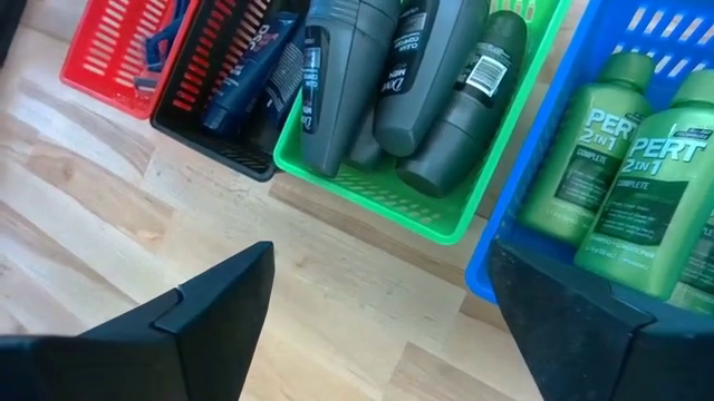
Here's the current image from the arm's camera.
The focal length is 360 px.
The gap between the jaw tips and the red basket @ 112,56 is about 0.33 m.
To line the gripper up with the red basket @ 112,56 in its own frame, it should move 0.22 m left and 0.06 m up.
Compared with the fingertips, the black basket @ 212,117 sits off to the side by 0.11 m left.
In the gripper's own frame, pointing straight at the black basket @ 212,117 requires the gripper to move up.
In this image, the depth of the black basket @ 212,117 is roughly 0.26 m.
